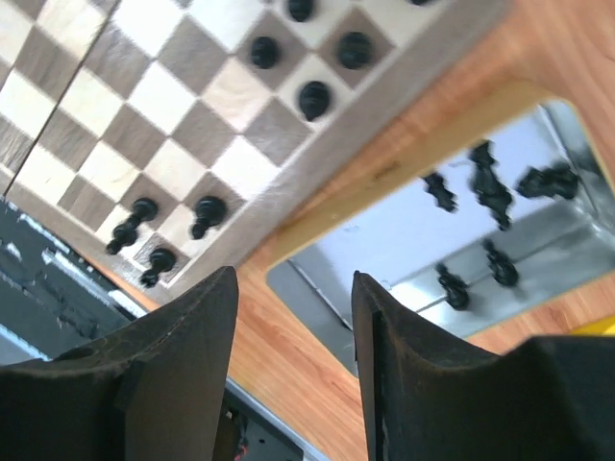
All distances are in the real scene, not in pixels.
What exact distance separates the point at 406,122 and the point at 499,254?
0.114 meters

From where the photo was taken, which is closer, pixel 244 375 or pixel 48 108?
pixel 48 108

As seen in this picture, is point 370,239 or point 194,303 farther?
point 370,239

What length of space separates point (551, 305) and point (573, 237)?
0.066 meters

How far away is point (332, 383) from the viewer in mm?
366

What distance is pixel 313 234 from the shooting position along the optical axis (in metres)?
0.238

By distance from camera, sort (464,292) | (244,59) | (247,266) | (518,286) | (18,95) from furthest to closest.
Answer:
(247,266) → (464,292) → (518,286) → (18,95) → (244,59)

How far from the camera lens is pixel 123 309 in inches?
13.65

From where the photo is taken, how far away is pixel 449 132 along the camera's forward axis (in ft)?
0.756

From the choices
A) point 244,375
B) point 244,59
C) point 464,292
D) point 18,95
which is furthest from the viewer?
point 244,375

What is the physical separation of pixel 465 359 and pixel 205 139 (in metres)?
0.208

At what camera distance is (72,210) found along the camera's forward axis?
0.893 feet

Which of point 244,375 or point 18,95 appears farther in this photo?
point 244,375

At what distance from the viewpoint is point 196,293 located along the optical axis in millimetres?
116

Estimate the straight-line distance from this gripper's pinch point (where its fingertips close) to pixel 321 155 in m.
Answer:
0.109

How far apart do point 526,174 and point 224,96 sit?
190mm

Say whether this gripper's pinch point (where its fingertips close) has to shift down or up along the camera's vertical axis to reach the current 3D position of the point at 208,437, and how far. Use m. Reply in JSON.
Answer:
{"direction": "down", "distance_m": 0.036}

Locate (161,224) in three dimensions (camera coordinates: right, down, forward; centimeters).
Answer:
(-9.6, -0.4, 27.1)

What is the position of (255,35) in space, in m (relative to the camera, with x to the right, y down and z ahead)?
(-0.027, -0.100, 0.211)

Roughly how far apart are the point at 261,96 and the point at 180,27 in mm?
54

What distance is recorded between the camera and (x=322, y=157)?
24.0cm

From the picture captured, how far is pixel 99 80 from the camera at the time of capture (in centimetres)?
22.9

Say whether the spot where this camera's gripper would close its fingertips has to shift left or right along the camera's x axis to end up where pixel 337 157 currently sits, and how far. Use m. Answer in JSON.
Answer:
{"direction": "right", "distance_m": 0.023}

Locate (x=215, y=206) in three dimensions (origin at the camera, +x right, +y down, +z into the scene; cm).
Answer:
(-5.7, -1.5, 25.8)

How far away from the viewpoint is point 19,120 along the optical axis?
0.244 metres

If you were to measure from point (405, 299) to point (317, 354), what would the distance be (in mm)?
94

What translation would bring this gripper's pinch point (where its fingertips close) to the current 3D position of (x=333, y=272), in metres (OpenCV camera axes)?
(0.025, 0.014, 0.156)
